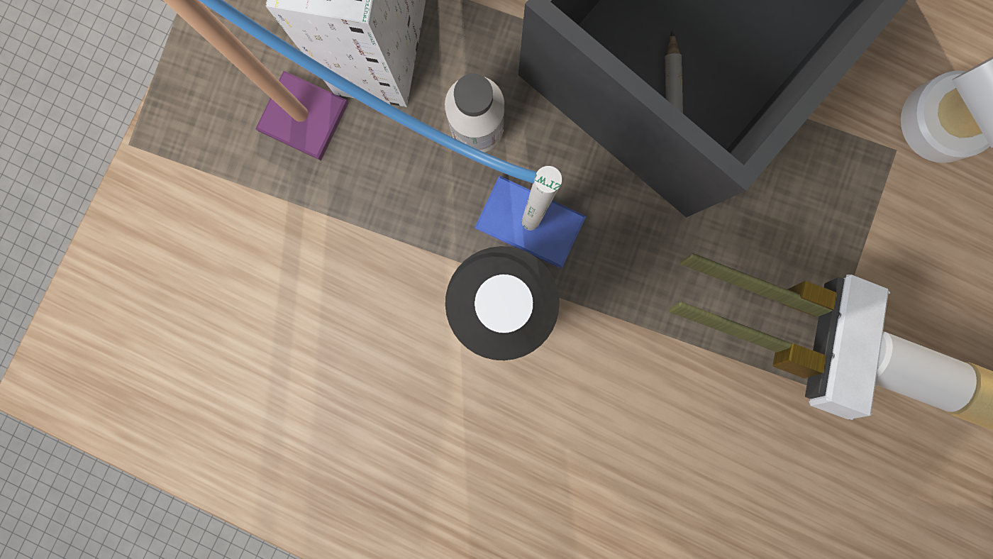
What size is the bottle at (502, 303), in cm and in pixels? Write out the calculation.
Physical span ≈ 7.4 cm
Edges: (502, 246), (502, 360)
Apparent span = 360 − 246 = 114 px
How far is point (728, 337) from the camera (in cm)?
70.3
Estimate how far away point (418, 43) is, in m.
0.71
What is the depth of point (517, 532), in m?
0.70
